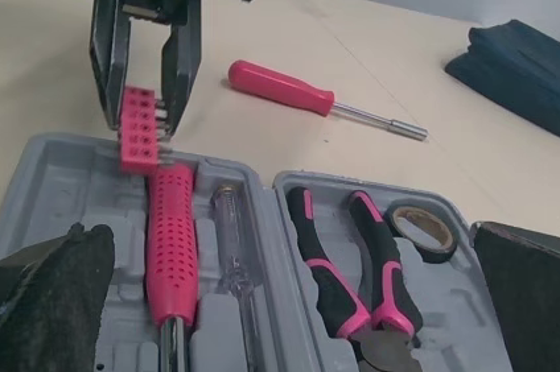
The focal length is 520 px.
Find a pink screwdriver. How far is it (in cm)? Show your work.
Position in the image: (293, 86)
Endpoints: (227, 72), (427, 132)
Apparent size = √((427 − 227)² + (132 − 72)²) = 209 px
Physical size ≈ 17.6 cm
Depth = focal length × physical size ÷ apparent size = 520 × 17.6 ÷ 209 = 43.8 cm
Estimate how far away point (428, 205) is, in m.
0.32
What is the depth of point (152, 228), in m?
0.24
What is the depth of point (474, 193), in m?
0.40
